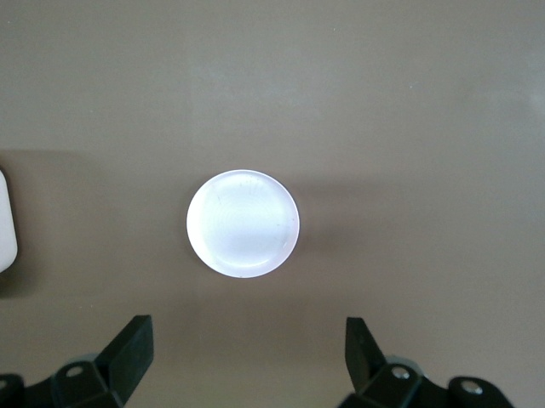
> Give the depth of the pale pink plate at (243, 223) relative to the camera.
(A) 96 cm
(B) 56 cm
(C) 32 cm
(B) 56 cm
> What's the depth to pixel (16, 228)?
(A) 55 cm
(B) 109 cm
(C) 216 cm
(A) 55 cm
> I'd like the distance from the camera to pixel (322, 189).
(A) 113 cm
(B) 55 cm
(B) 55 cm
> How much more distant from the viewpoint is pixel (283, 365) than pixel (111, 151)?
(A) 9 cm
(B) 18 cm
(A) 9 cm
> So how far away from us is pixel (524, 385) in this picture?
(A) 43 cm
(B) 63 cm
(B) 63 cm
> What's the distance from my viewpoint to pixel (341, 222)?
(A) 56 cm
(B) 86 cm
(A) 56 cm
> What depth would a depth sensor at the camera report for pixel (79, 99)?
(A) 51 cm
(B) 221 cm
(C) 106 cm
(A) 51 cm
